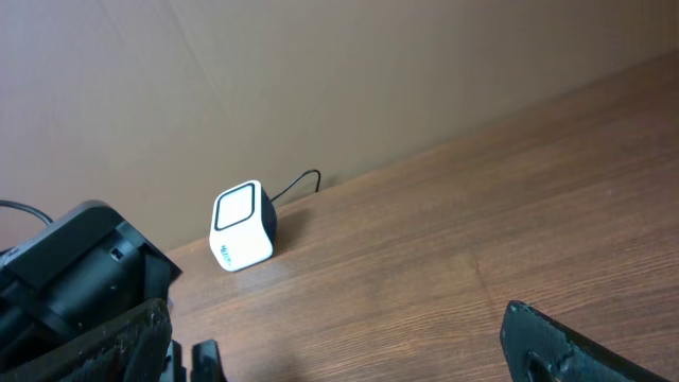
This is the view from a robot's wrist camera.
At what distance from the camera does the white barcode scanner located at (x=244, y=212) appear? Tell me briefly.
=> The camera is separated from the white barcode scanner located at (x=244, y=212) by 522 millimeters.
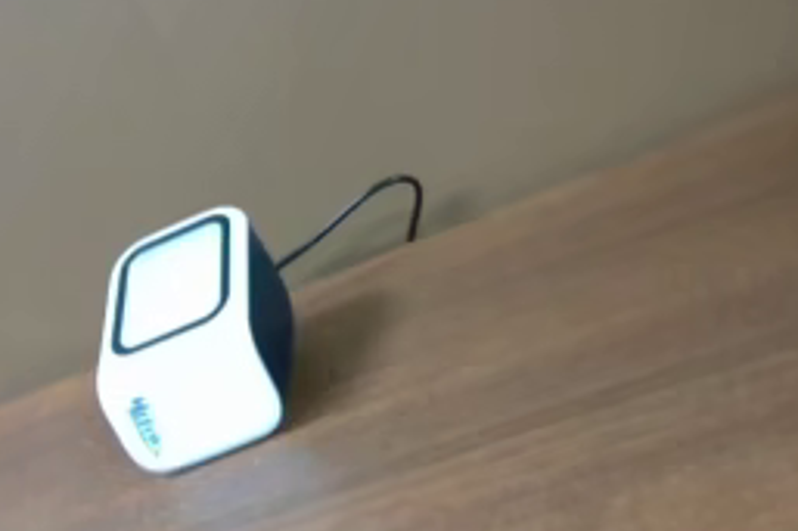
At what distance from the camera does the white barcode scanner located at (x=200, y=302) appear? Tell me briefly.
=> The camera is separated from the white barcode scanner located at (x=200, y=302) by 521 millimeters.
